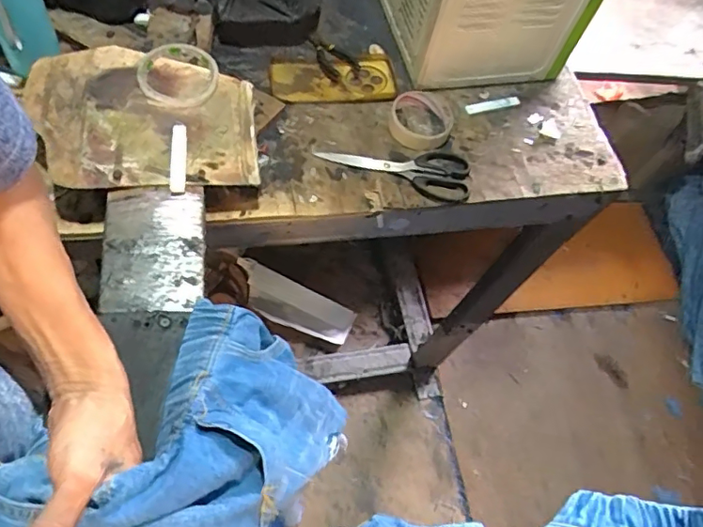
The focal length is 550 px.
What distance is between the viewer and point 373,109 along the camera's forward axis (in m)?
0.705

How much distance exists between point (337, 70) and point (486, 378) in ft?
3.340

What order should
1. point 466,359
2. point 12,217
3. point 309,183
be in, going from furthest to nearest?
point 466,359 → point 309,183 → point 12,217

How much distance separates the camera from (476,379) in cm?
148.3

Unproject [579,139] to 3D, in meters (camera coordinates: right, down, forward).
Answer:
(0.309, -0.169, 0.755)

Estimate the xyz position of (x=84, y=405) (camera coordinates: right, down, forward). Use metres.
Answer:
(-0.175, 0.093, 0.355)

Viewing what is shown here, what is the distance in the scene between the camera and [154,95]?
0.589 metres

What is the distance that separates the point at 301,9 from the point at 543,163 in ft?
1.203

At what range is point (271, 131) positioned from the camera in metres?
0.659

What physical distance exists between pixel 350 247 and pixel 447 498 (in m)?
0.659

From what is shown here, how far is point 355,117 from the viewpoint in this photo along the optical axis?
700mm

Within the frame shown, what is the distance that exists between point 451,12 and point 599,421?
1193 mm

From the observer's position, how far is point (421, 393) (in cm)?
140.4

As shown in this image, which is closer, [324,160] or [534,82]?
[324,160]

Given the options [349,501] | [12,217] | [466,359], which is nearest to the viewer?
[12,217]

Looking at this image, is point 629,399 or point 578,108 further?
point 629,399

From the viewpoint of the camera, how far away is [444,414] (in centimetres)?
139.8

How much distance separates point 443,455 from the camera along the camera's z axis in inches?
54.04

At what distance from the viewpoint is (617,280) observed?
1605 millimetres

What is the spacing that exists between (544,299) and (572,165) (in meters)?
0.913

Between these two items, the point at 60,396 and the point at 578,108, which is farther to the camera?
the point at 578,108

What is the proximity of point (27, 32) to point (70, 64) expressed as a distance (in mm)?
91

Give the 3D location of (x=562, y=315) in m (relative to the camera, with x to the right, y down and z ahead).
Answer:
(0.593, 0.145, 1.569)
